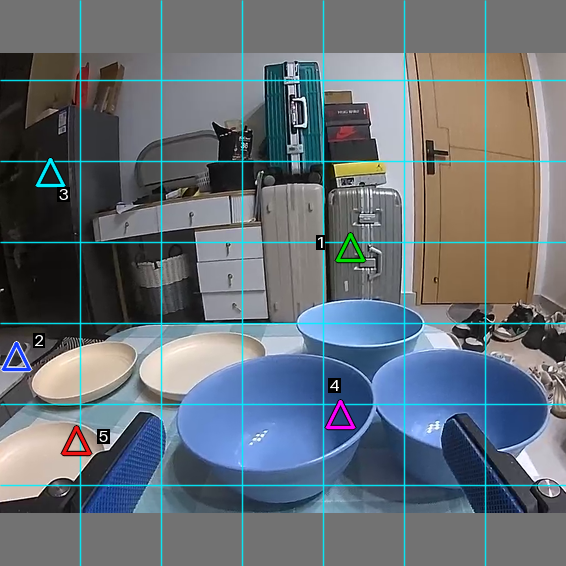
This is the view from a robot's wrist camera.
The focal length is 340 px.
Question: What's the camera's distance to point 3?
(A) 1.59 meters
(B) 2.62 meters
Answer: A

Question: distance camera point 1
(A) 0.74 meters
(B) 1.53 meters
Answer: B

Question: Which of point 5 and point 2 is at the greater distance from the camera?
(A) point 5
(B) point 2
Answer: B

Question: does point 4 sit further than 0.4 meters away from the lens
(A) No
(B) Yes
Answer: A

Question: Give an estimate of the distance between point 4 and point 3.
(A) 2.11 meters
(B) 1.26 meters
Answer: A

